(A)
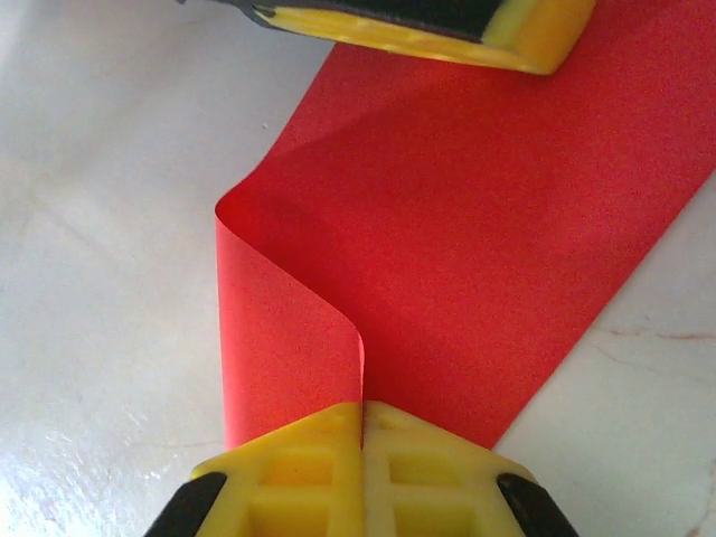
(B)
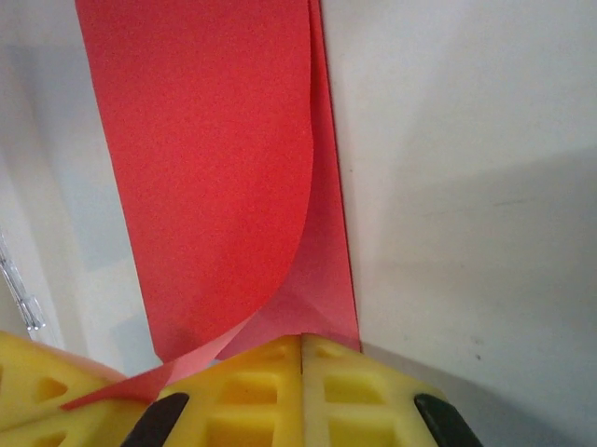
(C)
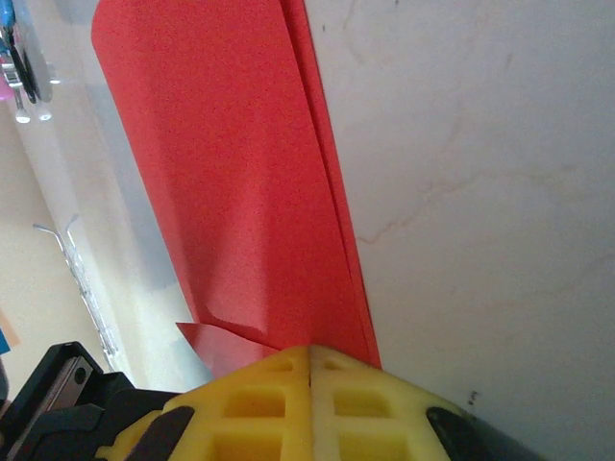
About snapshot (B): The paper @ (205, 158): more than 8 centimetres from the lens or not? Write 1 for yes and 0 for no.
1

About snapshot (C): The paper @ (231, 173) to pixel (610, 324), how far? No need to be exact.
Roughly 7 centimetres

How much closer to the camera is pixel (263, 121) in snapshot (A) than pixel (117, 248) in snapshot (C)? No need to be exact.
12 centimetres

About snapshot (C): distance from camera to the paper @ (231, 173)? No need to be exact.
Roughly 9 centimetres

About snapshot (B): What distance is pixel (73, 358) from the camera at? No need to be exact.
Roughly 8 centimetres

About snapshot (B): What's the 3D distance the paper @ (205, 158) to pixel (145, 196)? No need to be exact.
Roughly 5 centimetres

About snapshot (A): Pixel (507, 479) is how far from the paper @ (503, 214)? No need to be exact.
Roughly 6 centimetres

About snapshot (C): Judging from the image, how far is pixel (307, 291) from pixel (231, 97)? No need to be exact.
Roughly 4 centimetres

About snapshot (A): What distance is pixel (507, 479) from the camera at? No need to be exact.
Roughly 6 centimetres

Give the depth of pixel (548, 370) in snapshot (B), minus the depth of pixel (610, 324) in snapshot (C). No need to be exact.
2 centimetres

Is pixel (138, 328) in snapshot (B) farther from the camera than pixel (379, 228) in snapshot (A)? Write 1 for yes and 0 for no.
1

